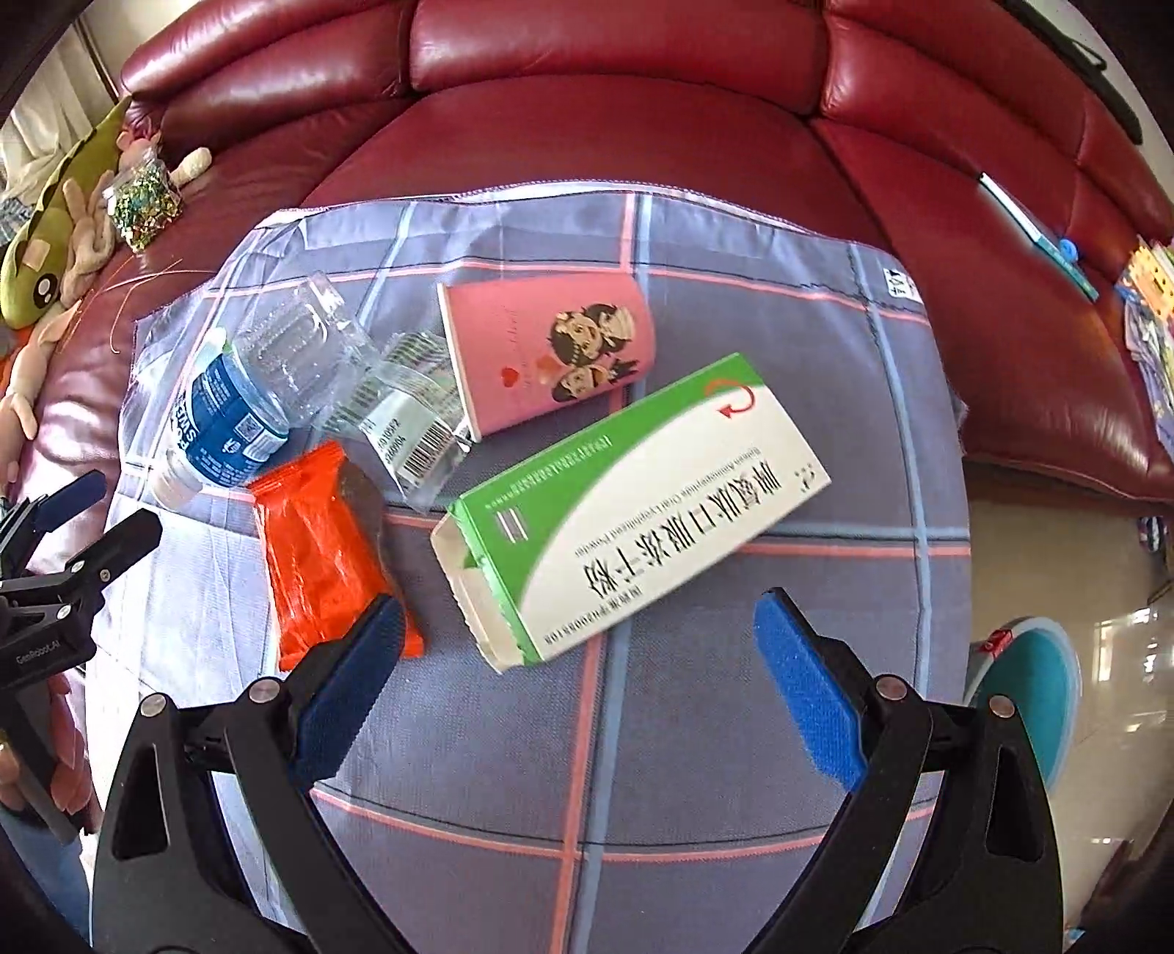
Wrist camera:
gripper aperture needed for the box at (632, 507)? 7.2 centimetres
At what distance from the camera does the bottle at (249, 397) appear? 17.5 centimetres
What's the as-the-crow-flies distance from the box at (632, 507) to the bottle at (249, 397)? 18.7 centimetres
Kindly provide the distance between the cup at (546, 353) and the orange wrapper at (322, 544). 12.6 centimetres
